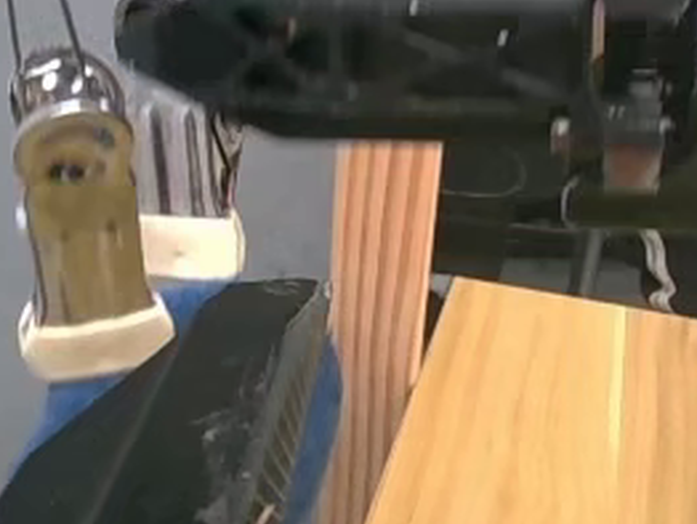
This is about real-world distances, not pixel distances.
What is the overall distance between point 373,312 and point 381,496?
3.44 inches

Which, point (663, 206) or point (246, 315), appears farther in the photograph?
point (663, 206)

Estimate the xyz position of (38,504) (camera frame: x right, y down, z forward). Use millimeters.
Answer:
(-19, 15, 68)

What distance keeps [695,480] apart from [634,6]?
370 millimetres

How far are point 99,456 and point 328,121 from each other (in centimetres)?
10.0

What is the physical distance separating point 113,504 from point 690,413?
48.9 cm

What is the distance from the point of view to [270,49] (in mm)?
160

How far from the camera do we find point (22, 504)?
0.068 metres

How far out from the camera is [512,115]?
0.519ft

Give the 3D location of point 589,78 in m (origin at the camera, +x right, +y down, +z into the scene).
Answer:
(0.036, -0.027, 0.153)

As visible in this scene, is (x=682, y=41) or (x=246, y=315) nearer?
(x=246, y=315)

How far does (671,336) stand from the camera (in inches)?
22.87

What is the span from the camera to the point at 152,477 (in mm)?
69

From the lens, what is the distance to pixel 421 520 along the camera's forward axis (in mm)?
476

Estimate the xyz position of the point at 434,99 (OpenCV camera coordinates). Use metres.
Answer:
(0.013, -0.024, 0.159)

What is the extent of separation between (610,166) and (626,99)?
10 mm

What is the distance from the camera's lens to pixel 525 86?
6.11 inches

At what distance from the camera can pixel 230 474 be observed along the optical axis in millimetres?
69

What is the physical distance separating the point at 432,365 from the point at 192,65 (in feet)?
1.440

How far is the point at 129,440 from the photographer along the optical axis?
2.83 inches
